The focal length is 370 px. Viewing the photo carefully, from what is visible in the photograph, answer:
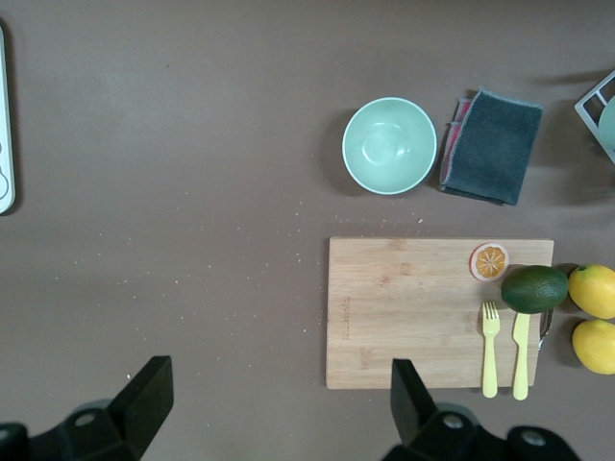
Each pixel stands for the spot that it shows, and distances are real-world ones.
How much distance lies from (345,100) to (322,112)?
3.5 centimetres

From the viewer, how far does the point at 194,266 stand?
0.54 meters

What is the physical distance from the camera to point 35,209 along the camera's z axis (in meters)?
0.52

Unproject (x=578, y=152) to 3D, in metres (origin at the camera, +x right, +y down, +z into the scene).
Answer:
(0.385, -0.114, 0.527)

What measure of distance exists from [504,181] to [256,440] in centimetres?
54.9

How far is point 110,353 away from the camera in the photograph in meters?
0.56

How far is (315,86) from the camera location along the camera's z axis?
50.0 centimetres

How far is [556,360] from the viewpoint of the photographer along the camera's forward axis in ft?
1.93

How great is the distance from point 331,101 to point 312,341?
13.86 inches

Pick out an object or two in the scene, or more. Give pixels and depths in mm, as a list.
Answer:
- green bowl (390, 145): 503 mm

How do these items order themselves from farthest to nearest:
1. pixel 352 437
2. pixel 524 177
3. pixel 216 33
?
1. pixel 352 437
2. pixel 524 177
3. pixel 216 33

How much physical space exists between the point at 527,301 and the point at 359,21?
0.43 m

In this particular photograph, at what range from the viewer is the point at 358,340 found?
554 mm

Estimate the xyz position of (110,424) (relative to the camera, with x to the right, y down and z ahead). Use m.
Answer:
(-0.058, 0.056, 0.107)

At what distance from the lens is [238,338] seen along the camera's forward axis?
56.5 centimetres

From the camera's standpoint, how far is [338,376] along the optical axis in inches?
22.21

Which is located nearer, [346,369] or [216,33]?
[216,33]
